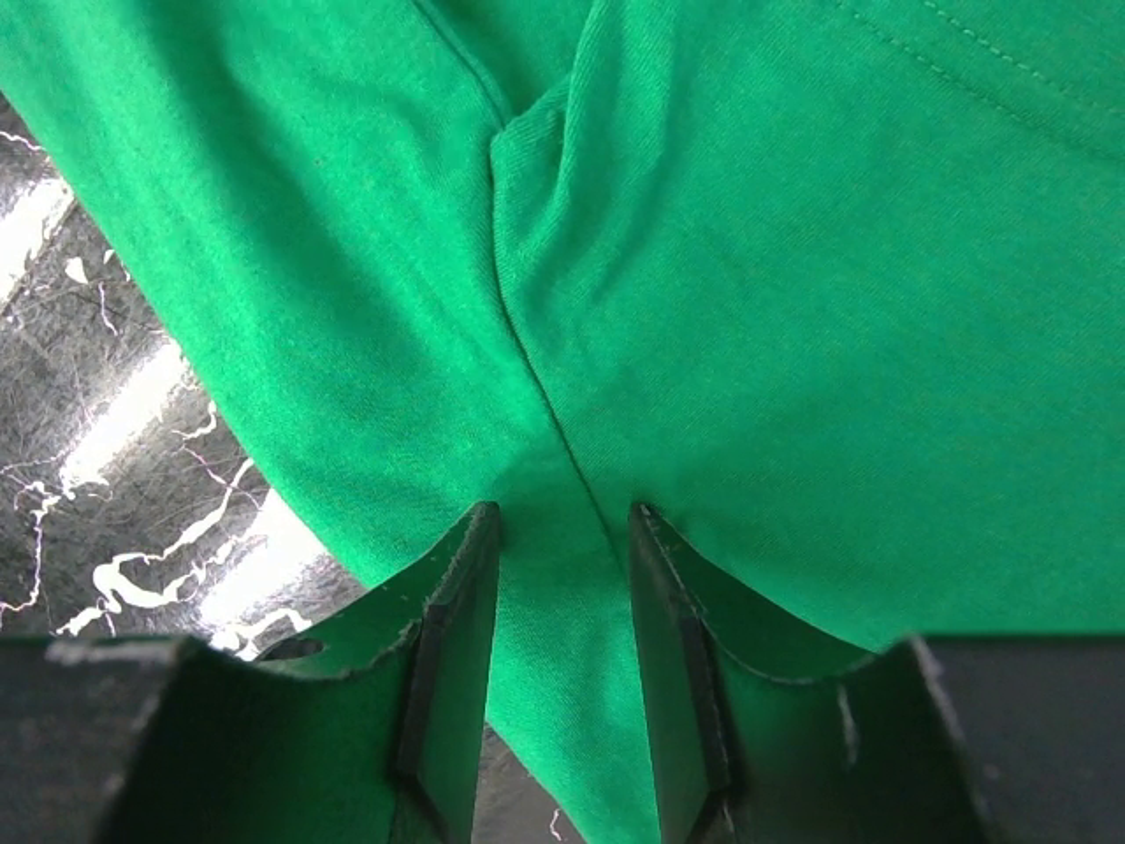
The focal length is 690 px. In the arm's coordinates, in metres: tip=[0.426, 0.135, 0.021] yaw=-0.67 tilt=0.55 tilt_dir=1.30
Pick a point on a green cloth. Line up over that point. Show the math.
Green cloth: pixel (763, 268)
Where the gripper would land: (566, 509)
Error right in the image ≈ 0.038 m
Error up in the image ≈ 0.053 m
Image right, in the arm's axes = (cos(yaw), sin(yaw)) = (cos(-0.67), sin(-0.67)) = (0.784, -0.621)
Image up, in the arm's axes = (-sin(yaw), cos(yaw)) = (0.621, 0.784)
Move = error right * image right + error up * image up = 0.038 * (0.784, -0.621) + 0.053 * (0.621, 0.784) = (0.063, 0.018) m
Goal = tip + move = (0.426, 0.135) + (0.063, 0.018) = (0.489, 0.153) m
Length of the move = sqrt(0.063^2 + 0.018^2) = 0.066 m
Lined up to begin with (within 0.02 m)? 0.066 >= 0.02, so no
